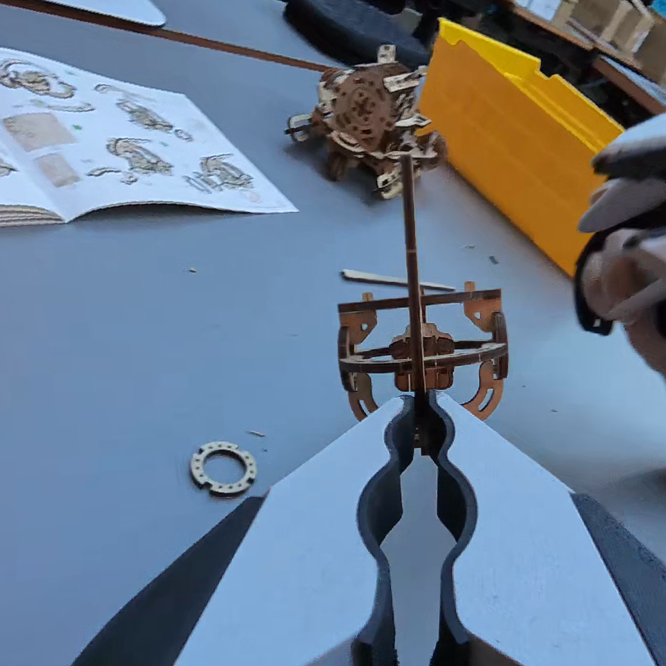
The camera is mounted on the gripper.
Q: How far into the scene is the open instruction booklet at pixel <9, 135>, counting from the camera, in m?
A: I'd estimate 0.34 m.
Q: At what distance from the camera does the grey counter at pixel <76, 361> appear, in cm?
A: Maybe 24 cm.
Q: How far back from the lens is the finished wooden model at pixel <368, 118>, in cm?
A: The camera is 44 cm from the finished wooden model at pixel <368, 118>.
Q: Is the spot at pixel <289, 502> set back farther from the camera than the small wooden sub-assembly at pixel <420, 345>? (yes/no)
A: No.
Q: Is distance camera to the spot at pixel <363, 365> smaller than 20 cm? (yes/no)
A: Yes.
